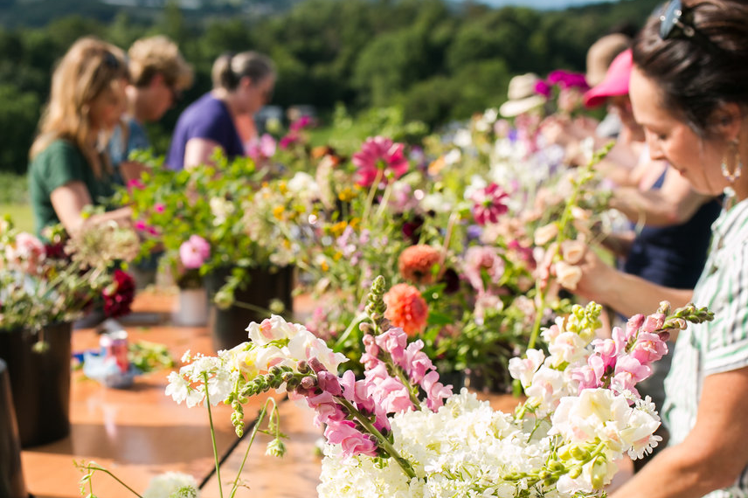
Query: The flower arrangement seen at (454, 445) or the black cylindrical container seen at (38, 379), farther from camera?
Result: black cylindrical container
